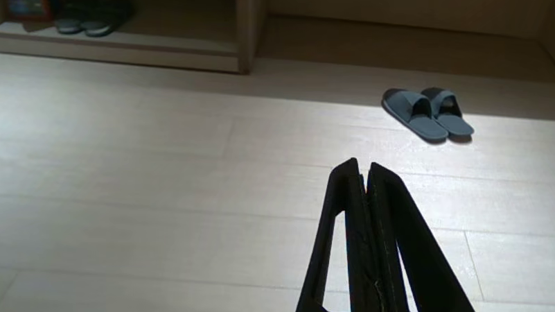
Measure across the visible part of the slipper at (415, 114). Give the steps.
Real size ≈ 10.1 cm
Opposite edges: (407, 125), (428, 99)
Size in the image = sqrt((428 - 407)^2 + (125 - 99)^2) = 33 px
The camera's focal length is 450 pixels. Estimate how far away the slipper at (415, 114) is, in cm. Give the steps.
Distance from the camera = focal length * real size / size in the image = 450 * 10.1 / 33 = 137.7 cm
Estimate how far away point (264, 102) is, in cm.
138.0
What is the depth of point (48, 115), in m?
1.227
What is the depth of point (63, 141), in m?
1.153
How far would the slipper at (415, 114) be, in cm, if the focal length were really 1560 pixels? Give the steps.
Distance from the camera = focal length * real size / size in the image = 1560 * 10.1 / 33 = 477.5 cm
